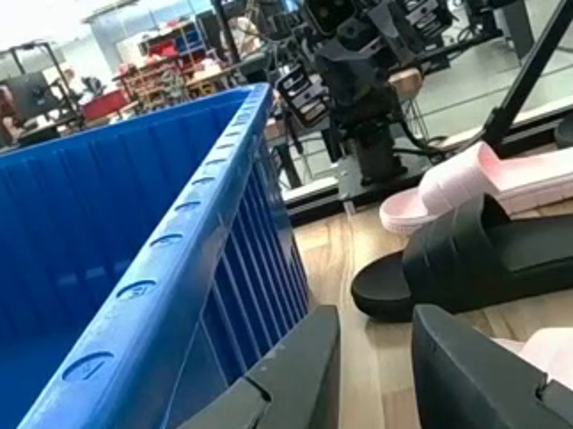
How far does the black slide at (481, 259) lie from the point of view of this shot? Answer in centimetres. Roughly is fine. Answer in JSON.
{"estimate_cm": 43}
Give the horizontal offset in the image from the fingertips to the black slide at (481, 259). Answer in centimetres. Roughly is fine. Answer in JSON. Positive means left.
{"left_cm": -10}
